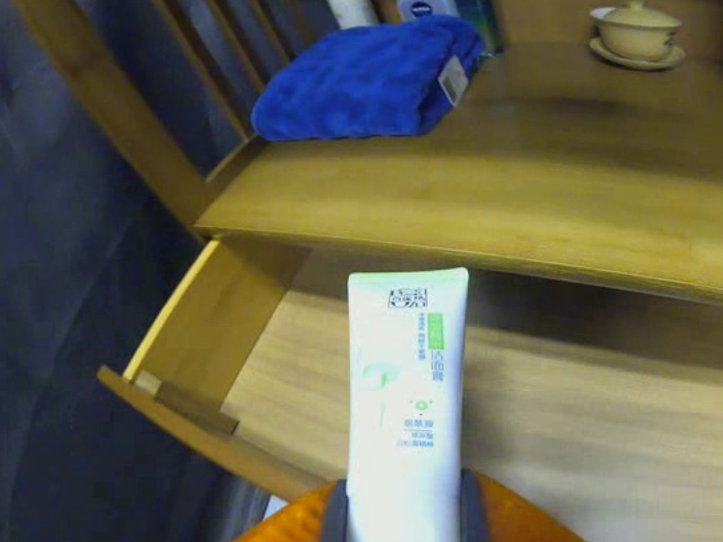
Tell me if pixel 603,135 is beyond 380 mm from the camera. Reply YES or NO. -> NO
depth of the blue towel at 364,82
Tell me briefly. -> The camera is 317 mm from the blue towel at 364,82.
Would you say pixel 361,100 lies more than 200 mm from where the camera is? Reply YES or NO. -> YES
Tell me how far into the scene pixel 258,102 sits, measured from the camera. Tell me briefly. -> I'd estimate 364 mm.
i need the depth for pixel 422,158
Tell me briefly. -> The camera is 306 mm from pixel 422,158.
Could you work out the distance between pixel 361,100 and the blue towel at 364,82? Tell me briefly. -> It's about 23 mm.
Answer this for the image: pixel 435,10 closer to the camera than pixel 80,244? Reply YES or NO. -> YES
